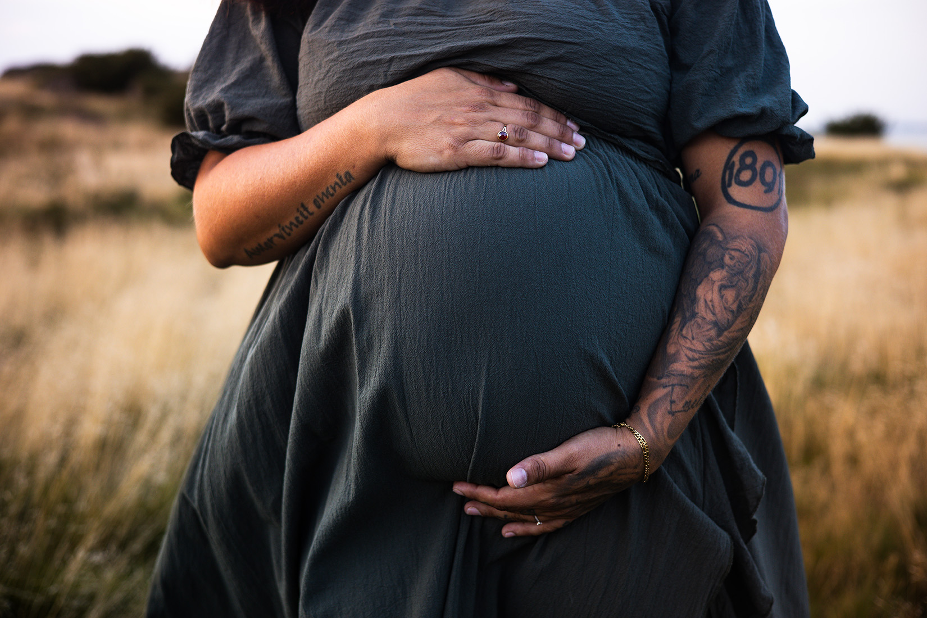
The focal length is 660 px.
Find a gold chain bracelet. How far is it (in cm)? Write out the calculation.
Pixel: (643, 449)
Opposite edges: (626, 422), (649, 477)
Apparent size = √((649 - 626)² + (477 - 422)²) = 60 px
Actual size ≈ 5.3 cm
Distance from the camera = focal length · actual size / apparent size = 660 · 5.3 / 60 = 58.3 cm
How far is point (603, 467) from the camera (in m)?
0.575
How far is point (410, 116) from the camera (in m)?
0.602
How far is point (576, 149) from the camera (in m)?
0.625
